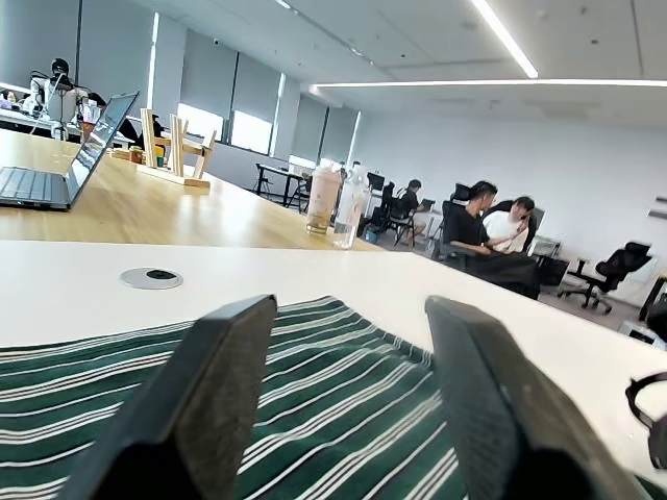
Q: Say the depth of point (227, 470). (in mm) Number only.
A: 69
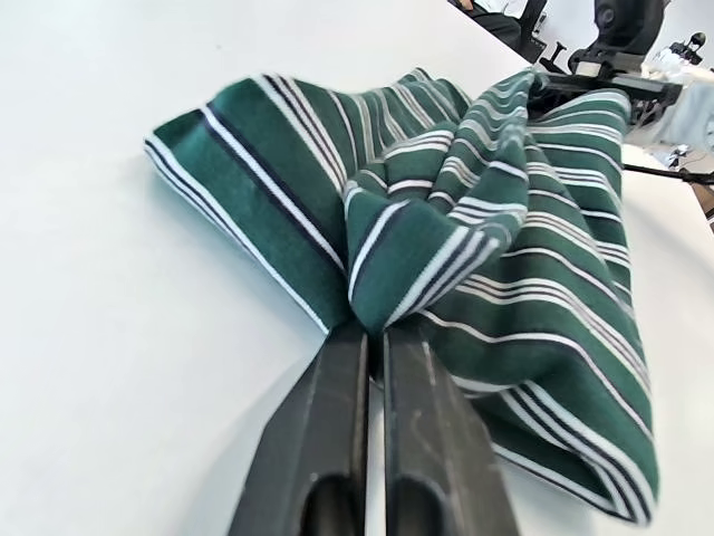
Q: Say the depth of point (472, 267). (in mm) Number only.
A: 78
